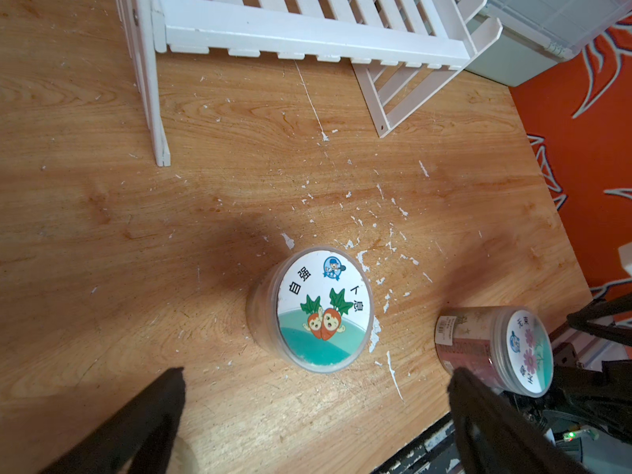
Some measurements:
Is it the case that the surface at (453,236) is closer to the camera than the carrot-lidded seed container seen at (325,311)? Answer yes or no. No.
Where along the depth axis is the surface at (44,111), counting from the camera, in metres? Roughly 0.214 m from the viewpoint.
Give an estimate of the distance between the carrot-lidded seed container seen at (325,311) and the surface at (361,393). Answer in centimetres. They're about 14.3 cm apart.
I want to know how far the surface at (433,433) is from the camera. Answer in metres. Looks like 0.314 m.
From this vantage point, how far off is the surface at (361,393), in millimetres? Around 282 mm.
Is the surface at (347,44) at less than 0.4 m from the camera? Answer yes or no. Yes.
